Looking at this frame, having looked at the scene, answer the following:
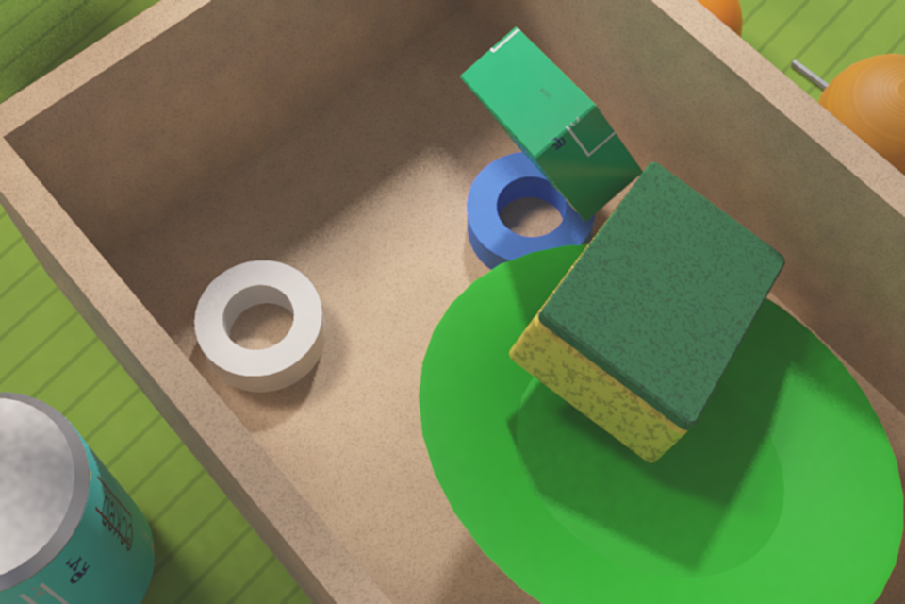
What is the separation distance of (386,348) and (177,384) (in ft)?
0.49

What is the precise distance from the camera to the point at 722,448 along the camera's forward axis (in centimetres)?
50.8

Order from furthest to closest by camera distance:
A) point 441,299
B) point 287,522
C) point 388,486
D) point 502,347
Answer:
point 441,299 > point 388,486 > point 502,347 > point 287,522

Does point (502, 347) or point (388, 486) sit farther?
point (388, 486)

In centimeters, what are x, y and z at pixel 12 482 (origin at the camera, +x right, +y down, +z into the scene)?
(-15.3, 6.3, 45.3)

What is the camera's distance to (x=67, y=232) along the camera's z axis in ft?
1.59

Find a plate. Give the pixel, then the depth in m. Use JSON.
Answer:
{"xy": [680, 519], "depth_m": 0.481}

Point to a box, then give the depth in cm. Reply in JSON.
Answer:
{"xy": [552, 124], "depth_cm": 50.0}

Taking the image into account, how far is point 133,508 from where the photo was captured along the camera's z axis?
52.6 centimetres

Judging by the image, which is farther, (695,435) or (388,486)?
(388,486)

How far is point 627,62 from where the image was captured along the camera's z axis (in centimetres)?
57.2

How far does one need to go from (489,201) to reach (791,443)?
176 mm

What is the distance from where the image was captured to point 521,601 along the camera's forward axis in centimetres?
53.8

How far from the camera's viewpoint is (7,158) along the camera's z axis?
0.50m

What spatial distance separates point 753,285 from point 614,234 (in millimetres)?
60

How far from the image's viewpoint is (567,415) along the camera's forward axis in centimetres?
50.1

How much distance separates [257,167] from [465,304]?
17.3 cm

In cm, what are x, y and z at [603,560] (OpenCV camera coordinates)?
(5.3, 9.1, 46.0)

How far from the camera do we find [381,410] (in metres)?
0.58
